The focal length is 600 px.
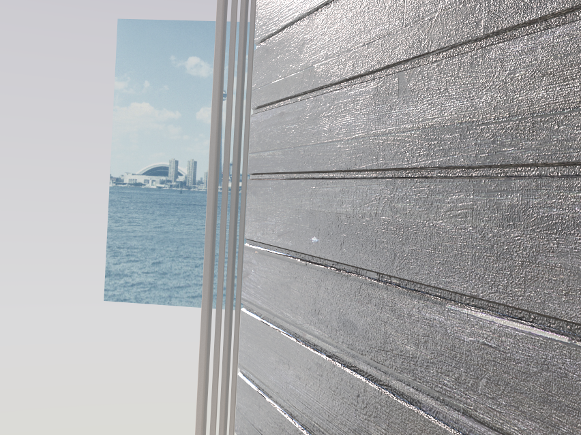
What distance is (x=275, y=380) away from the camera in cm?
101

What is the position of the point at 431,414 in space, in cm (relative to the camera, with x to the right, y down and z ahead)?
(15, 21, 64)

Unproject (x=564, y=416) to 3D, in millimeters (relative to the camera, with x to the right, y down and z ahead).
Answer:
(217, 157, 480)

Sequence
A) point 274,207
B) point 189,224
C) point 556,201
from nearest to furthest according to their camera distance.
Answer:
point 556,201 → point 274,207 → point 189,224

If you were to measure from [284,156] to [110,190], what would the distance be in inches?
1257

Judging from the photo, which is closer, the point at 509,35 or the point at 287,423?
the point at 509,35

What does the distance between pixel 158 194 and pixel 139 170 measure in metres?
1.60

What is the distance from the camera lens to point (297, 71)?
0.97 meters

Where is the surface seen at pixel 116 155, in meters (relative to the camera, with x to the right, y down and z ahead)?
(-9.01, -3.23, 31.42)

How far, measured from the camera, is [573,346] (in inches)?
18.7

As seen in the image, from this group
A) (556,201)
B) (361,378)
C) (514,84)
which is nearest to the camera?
(556,201)

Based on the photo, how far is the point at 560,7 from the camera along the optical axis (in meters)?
0.49

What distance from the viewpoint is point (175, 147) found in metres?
31.1

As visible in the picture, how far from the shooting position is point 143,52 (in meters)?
31.1

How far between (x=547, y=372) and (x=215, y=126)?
124cm

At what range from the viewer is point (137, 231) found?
103 ft

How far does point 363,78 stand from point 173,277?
3127cm

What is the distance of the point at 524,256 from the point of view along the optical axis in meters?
0.52

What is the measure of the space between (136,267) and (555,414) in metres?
32.2

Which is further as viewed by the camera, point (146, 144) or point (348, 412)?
point (146, 144)

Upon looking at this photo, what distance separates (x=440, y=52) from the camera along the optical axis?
644 millimetres

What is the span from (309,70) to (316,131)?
0.34ft
